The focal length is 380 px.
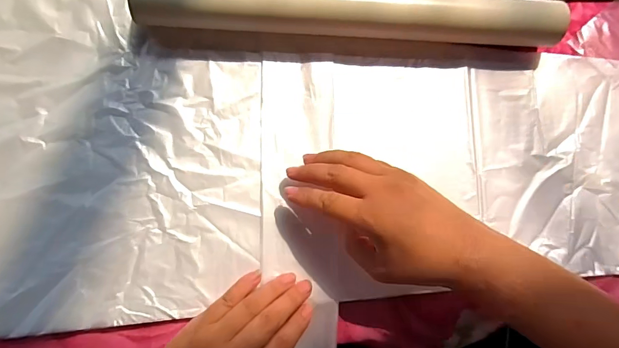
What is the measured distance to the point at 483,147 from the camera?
33.4cm

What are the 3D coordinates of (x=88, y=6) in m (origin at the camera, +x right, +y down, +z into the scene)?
(-0.182, -0.138, 0.306)

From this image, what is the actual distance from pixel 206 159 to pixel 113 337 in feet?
0.51

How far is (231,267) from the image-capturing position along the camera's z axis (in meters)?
0.31

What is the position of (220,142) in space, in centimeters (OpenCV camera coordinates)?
(-7.4, -2.7, 31.6)

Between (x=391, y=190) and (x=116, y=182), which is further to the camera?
(x=116, y=182)

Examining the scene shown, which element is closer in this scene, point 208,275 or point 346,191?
point 346,191

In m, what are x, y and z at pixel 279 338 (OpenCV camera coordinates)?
(-0.022, 0.120, 0.286)

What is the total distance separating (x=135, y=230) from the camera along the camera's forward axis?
1.004 ft

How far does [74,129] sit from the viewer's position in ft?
1.00

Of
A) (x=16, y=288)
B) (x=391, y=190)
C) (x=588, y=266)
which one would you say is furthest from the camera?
(x=588, y=266)

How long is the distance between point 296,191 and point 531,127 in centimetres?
22.3

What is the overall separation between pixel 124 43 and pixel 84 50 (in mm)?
33

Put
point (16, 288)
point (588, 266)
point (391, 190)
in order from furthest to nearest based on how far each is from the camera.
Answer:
1. point (588, 266)
2. point (16, 288)
3. point (391, 190)

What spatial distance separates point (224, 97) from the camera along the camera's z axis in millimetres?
318

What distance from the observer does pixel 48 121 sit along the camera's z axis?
30.3 cm

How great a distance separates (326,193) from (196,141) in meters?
0.12

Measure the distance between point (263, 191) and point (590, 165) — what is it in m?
0.29

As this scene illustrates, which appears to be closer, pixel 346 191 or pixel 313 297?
pixel 346 191

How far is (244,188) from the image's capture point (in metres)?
0.32

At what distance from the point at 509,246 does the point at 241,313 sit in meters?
0.19

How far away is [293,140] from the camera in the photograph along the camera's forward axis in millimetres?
320

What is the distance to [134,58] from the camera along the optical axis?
0.31 meters
